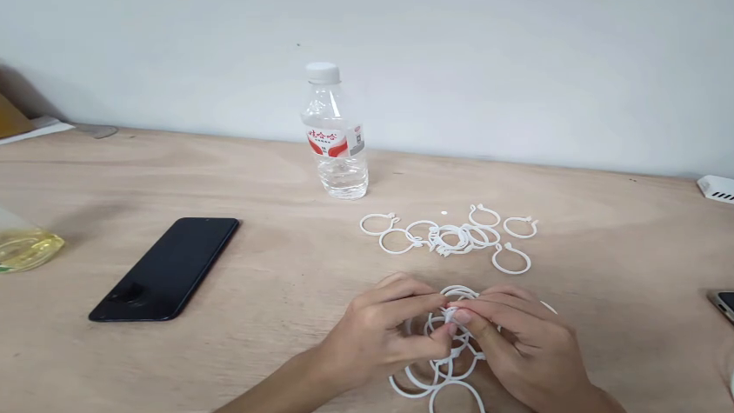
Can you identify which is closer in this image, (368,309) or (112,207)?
(368,309)

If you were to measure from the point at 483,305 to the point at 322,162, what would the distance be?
0.310 metres

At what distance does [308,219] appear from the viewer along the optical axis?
0.398 m

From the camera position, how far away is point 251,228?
390 millimetres

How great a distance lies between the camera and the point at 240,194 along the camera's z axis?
46.1 centimetres

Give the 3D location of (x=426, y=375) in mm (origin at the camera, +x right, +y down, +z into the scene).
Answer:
(53, 196, 226)

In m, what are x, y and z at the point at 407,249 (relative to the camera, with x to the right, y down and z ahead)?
(0.053, 0.073, 0.337)

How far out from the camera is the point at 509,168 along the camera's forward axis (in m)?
0.481

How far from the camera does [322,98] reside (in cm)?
31.1

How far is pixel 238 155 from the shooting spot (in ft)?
1.820

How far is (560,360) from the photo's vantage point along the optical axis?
0.157m

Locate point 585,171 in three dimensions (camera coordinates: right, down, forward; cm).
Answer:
(44.6, -9.6, 48.6)

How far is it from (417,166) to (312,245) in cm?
27.0

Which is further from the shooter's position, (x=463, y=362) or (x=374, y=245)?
(x=374, y=245)

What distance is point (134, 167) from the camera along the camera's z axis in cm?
52.8

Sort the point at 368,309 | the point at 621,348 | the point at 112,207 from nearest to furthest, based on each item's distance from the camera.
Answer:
the point at 368,309 → the point at 621,348 → the point at 112,207

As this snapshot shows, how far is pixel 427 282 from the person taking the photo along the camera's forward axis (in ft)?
0.986

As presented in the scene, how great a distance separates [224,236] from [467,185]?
0.369 meters

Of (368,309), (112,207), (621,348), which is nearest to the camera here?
(368,309)

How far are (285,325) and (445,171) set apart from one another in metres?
0.383

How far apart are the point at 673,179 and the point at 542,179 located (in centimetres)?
29.0

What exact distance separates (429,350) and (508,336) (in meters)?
0.061
